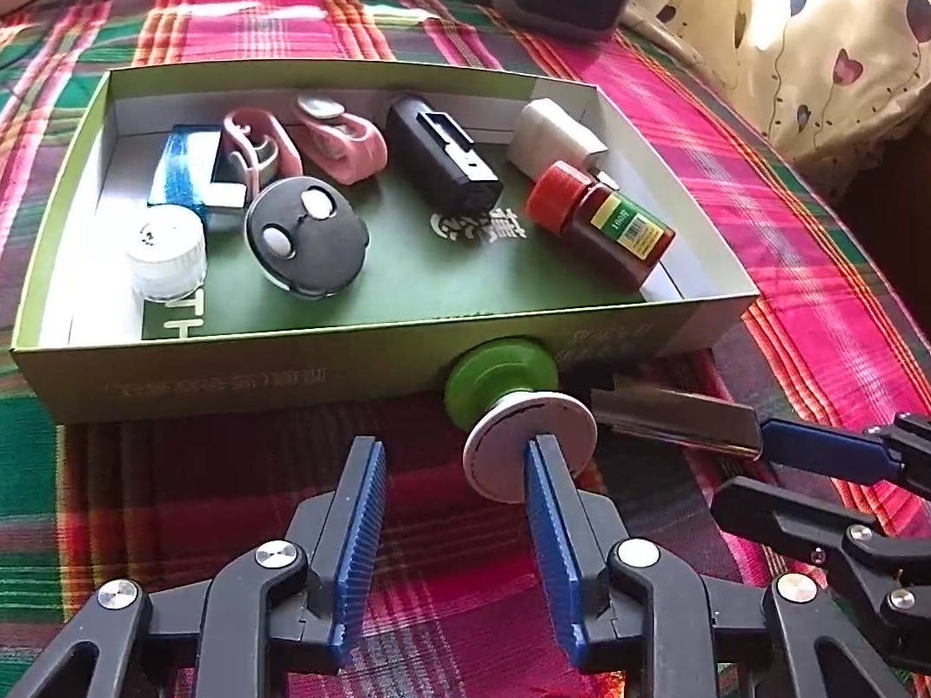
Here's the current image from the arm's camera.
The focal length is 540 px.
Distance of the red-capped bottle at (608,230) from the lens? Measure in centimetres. 19.5 cm.
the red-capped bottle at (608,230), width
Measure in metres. 0.029 m.
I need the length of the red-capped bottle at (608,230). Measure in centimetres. 5.6 cm.
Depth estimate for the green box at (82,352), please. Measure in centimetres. 10.1 cm.
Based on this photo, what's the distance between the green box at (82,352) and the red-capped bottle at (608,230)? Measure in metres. 0.176 m.
